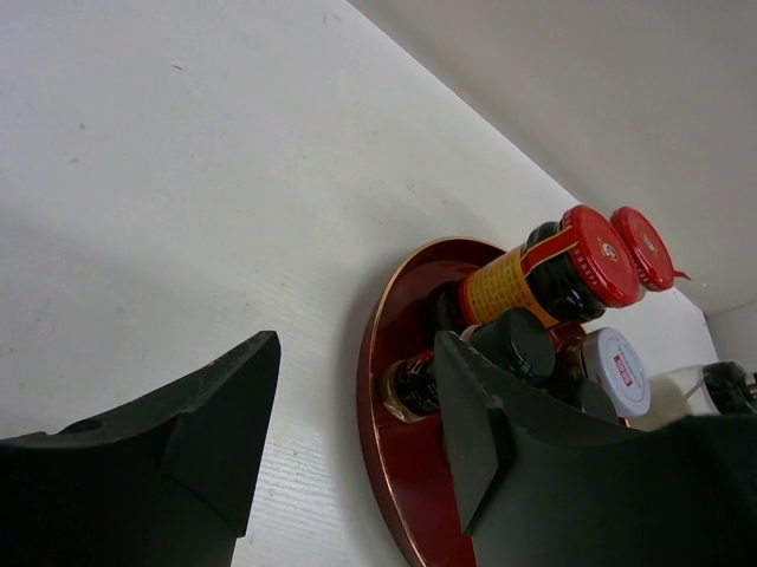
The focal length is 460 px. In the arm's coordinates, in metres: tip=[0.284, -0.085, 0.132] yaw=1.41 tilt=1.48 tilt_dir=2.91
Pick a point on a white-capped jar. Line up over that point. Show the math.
White-capped jar: at (600, 357)
Where the gripper would land: (213, 427)
Error right in the picture: about 0.203 m
Error up in the picture: about 0.055 m
Picture right, in the arm's axes = (cos(yaw), sin(yaw)) = (cos(1.41), sin(1.41)) = (0.160, 0.987)
Picture up, in the arm's axes = (-sin(yaw), cos(yaw)) = (-0.987, 0.160)
Move = error right * picture right + error up * picture up = 0.203 * (0.160, 0.987) + 0.055 * (-0.987, 0.160) = (-0.022, 0.209) m
Target = tip + move = (0.284, -0.085) + (-0.022, 0.209) = (0.262, 0.124) m
Length of the move = sqrt((-0.022)^2 + 0.209^2) = 0.210 m
Lined up before the move (within 0.02 m)? 0.210 >= 0.02, so no
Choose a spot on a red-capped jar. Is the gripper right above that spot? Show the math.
Red-capped jar: at (651, 254)
Where the gripper would land: (213, 427)
Error right in the picture: about 0.225 m
Error up in the picture: about 0.122 m
Picture right, in the arm's axes = (cos(yaw), sin(yaw)) = (cos(1.41), sin(1.41)) = (0.160, 0.987)
Picture up, in the arm's axes = (-sin(yaw), cos(yaw)) = (-0.987, 0.160)
Move = error right * picture right + error up * picture up = 0.225 * (0.160, 0.987) + 0.122 * (-0.987, 0.160) = (-0.084, 0.242) m
Target = tip + move = (0.284, -0.085) + (-0.084, 0.242) = (0.200, 0.157) m
Length of the move = sqrt((-0.084)^2 + 0.242^2) = 0.256 m
Lined up (within 0.02 m)? 0.256 >= 0.02, so no
